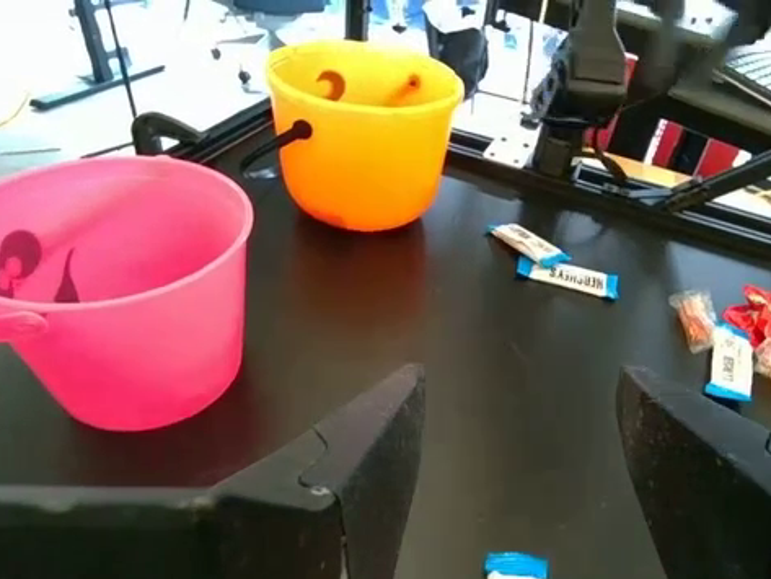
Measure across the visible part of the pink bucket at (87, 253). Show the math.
Real size ≈ 16.1 cm
Edge pixels: (91, 160), (91, 424)
Size in pixels = 424 - 160 = 264 px
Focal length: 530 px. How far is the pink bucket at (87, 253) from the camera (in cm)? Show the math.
Distance from the camera = focal length × real size / size in pixels = 530 × 16.1 / 264 = 32.3 cm
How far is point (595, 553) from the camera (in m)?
0.303
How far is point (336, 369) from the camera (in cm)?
37.8
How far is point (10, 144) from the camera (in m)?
2.072
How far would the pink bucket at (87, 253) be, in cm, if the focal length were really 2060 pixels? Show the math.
Distance from the camera = focal length × real size / size in pixels = 2060 × 16.1 / 264 = 125.6 cm
